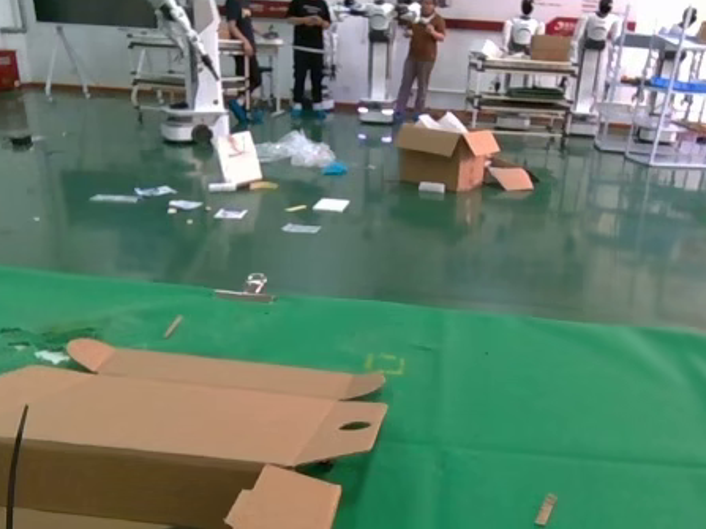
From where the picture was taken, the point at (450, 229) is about 361 cm away.
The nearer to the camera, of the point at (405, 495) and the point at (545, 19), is the point at (405, 495).
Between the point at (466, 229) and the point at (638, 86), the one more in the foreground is the point at (466, 229).
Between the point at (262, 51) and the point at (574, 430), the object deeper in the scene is the point at (262, 51).
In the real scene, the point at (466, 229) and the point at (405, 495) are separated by 326 cm, point to point.
